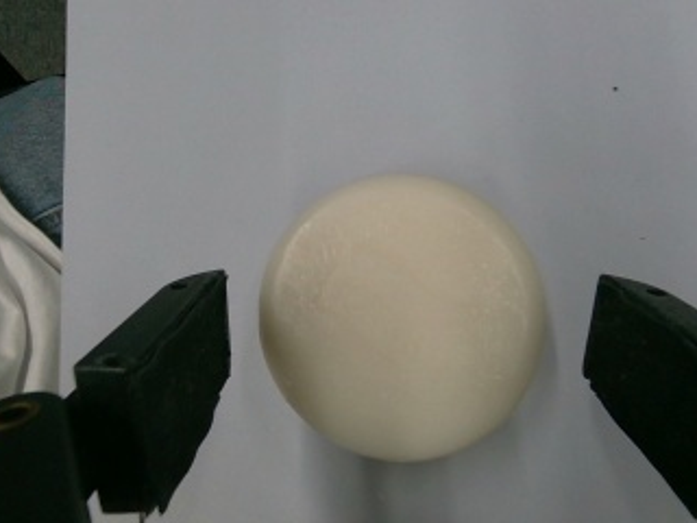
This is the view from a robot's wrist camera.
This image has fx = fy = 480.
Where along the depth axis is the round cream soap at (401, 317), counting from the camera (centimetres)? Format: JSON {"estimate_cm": 10}
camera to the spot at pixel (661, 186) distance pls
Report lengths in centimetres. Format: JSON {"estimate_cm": 13}
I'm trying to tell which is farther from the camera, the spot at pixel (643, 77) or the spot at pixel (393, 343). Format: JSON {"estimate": "spot at pixel (643, 77)"}
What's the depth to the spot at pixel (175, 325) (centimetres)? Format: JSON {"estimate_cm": 7}
